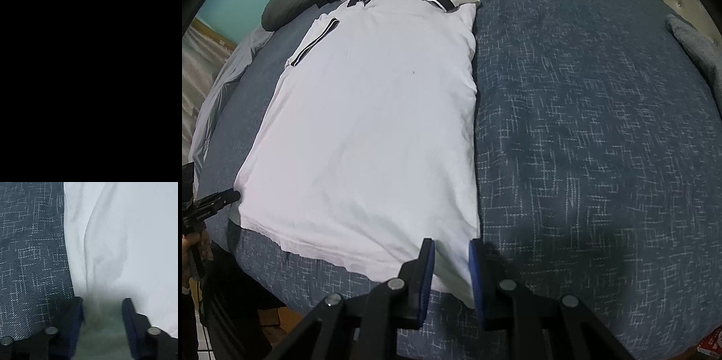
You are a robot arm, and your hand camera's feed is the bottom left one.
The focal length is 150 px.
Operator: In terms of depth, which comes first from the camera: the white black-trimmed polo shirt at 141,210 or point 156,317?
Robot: point 156,317
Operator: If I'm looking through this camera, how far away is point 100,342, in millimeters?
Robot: approx. 123 millimeters
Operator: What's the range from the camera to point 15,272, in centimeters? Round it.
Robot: approx. 13 centimeters
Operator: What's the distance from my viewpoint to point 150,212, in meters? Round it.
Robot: approx. 0.17 meters
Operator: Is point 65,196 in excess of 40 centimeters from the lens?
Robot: no
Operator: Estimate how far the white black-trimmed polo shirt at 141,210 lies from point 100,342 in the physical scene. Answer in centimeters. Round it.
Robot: approx. 16 centimeters
